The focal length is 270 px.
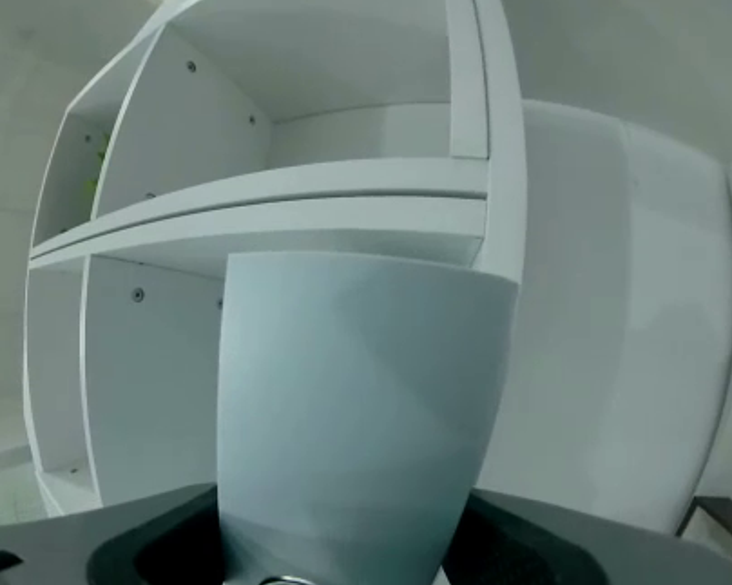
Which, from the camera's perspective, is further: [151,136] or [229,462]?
[151,136]

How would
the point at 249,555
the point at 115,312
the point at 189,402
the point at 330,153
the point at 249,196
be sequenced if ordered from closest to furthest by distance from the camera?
the point at 249,555 → the point at 249,196 → the point at 115,312 → the point at 189,402 → the point at 330,153

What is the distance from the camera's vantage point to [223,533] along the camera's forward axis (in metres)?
0.051

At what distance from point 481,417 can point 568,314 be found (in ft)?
1.039

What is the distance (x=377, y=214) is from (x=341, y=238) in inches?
1.02

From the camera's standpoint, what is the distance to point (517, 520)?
48mm

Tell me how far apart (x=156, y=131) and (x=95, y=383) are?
275 mm

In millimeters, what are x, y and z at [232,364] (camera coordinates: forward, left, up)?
(56, 31, -16)

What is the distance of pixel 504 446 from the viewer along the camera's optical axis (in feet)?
0.924

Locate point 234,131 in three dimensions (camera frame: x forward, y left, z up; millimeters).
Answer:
(350, 176, 237)

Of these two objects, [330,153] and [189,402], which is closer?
[189,402]

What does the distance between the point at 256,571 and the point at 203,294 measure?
1.115 ft

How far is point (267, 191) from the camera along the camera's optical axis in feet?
0.462

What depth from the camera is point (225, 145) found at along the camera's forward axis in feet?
1.107

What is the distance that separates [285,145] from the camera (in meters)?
0.437

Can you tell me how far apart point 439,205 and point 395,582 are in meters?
0.131

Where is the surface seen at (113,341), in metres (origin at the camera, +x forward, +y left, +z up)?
(0.205, 0.252, -0.037)

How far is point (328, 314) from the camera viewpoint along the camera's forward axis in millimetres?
55

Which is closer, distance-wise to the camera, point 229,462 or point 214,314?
point 229,462

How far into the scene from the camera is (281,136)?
0.441m

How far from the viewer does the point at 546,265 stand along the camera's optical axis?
310mm

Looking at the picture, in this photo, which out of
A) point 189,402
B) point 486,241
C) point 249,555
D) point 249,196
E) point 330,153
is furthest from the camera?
point 330,153

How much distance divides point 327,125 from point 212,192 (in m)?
0.339
